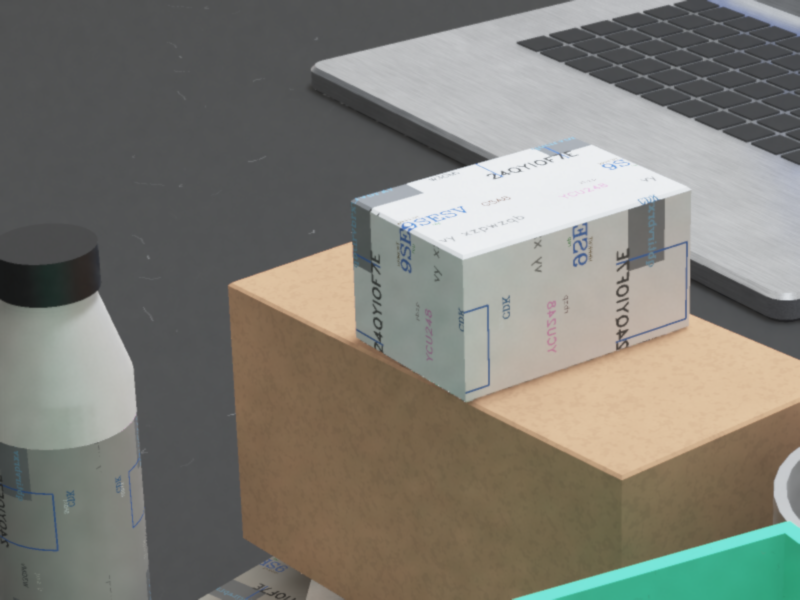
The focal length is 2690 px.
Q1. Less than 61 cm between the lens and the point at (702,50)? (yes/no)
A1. No

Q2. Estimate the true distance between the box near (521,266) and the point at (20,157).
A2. 53.9 cm

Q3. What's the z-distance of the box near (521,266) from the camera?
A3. 69.1 cm

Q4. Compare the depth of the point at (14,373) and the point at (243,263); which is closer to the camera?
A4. The point at (14,373)

